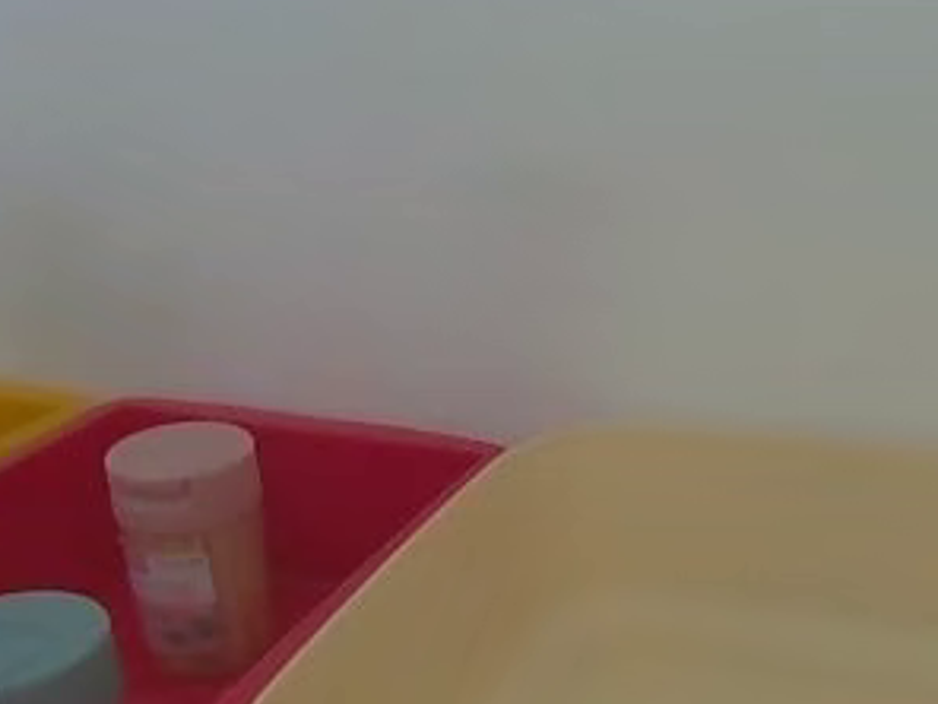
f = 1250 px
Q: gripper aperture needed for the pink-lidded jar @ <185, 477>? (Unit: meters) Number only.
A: 0.05
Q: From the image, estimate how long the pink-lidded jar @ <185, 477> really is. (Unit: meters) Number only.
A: 0.09
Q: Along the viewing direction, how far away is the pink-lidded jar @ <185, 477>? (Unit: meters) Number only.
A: 0.41
